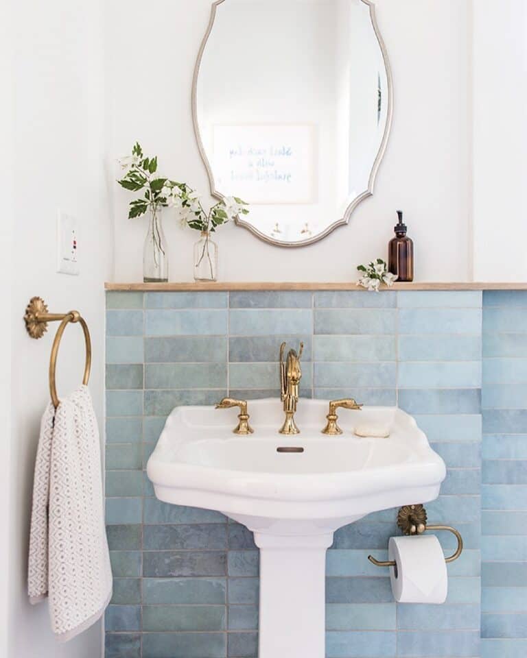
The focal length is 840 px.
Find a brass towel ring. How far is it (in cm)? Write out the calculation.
Pixel: (39, 330)
Edge pixels: (39, 297), (84, 384)
Size in pixels = √((84 − 39)² + (384 − 297)²) = 98 px
Physical size ≈ 18.7 cm
Depth = focal length × physical size ÷ size in pixels = 840 × 18.7 ÷ 98 = 160.3 cm
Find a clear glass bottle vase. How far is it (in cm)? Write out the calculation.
Pixel: (155, 250)
Edge pixels: (154, 282), (155, 207)
Size in pixels = √((155 − 154)² + (282 − 207)²) = 75 px
Physical size ≈ 18.1 cm
Depth = focal length × physical size ÷ size in pixels = 840 × 18.1 ÷ 75 = 202.7 cm
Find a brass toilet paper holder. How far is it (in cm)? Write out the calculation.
Pixel: (418, 527)
Edge pixels: (368, 556), (456, 530)
Size in pixels = √((456 − 368)² + (556 − 530)²) = 92 px
Physical size ≈ 21.5 cm
Depth = focal length × physical size ÷ size in pixels = 840 × 21.5 ÷ 92 = 196.3 cm
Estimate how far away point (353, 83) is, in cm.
209.0
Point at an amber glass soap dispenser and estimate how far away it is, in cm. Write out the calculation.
Pixel: (401, 253)
Edge pixels: (399, 210), (403, 280)
Size in pixels = √((403 − 399)² + (280 − 210)²) = 70 px
Physical size ≈ 16.8 cm
Depth = focal length × physical size ÷ size in pixels = 840 × 16.8 ÷ 70 = 201.6 cm
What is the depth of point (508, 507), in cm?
209.1
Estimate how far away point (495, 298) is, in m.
2.094
